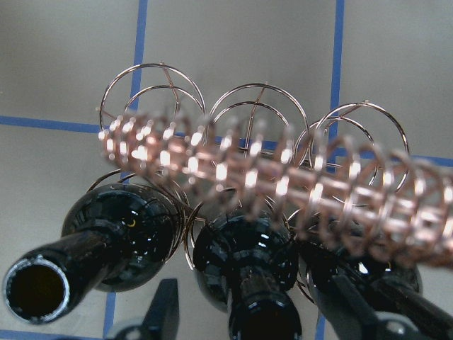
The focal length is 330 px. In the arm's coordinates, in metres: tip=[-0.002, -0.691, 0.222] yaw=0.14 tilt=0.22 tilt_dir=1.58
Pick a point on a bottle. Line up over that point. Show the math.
Bottle: pixel (244, 258)
Going straight down, the gripper lands at: (252, 291)
Error right in the picture ≈ -0.002 m
Error up in the picture ≈ 0.012 m
Picture right, in the arm's axes = (cos(yaw), sin(yaw)) = (cos(0.14), sin(0.14)) = (0.990, 0.140)
Picture up, in the arm's axes = (-sin(yaw), cos(yaw)) = (-0.140, 0.990)
Move = error right × picture right + error up × picture up = -0.002 × (0.990, 0.140) + 0.012 × (-0.140, 0.990) = (-0.004, 0.012) m
New position = tip + move = (-0.002, -0.691) + (-0.004, 0.012) = (-0.006, -0.679) m
Length of the move = √((-0.004)² + 0.012²) = 0.013 m
Lined up already (within 0.02 m)? 0.013 < 0.02, so yes
